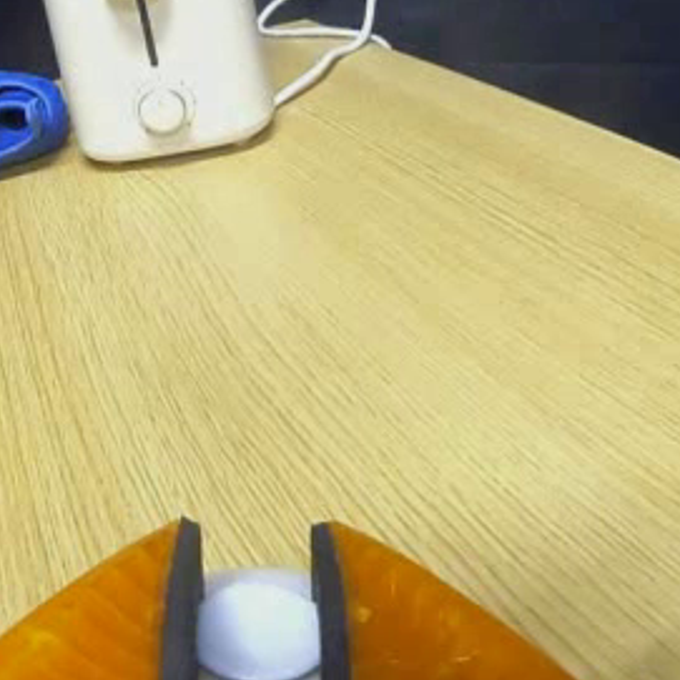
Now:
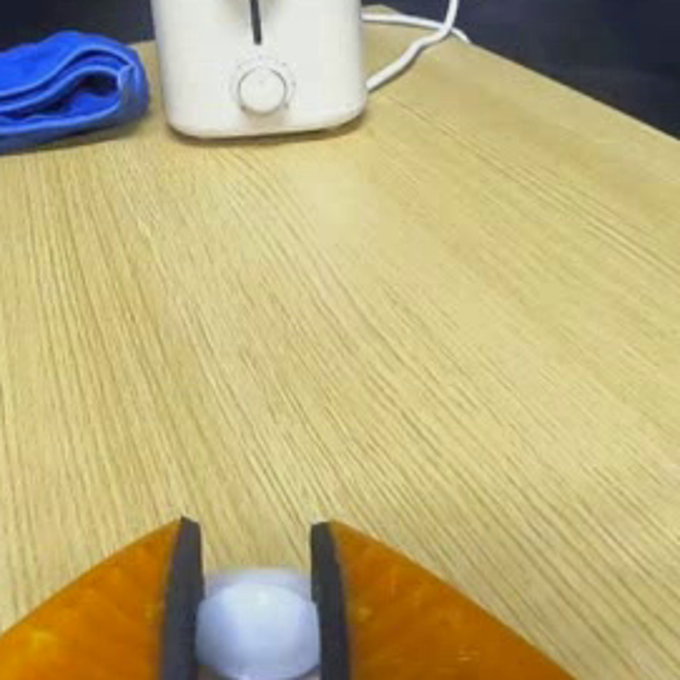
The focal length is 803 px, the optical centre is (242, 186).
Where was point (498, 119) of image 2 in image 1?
[409, 119]
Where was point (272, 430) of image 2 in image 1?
[150, 434]
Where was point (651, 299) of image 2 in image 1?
[544, 283]
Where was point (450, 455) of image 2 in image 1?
[320, 450]
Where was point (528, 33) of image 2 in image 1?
[446, 33]
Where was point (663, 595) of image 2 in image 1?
[536, 584]
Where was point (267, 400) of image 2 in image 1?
[147, 406]
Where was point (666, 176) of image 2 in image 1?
[571, 160]
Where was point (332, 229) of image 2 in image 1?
[229, 239]
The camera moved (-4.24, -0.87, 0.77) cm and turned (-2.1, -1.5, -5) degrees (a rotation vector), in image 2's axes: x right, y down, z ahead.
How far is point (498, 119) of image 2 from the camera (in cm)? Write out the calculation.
Match in image 1: (409, 119)
Lens distortion: too large to triangulate
Estimated depth ≈ 52.0 cm
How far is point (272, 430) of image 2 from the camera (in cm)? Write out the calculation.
Match in image 1: (150, 434)
Lens distortion: too large to triangulate
Estimated depth ≈ 25.6 cm
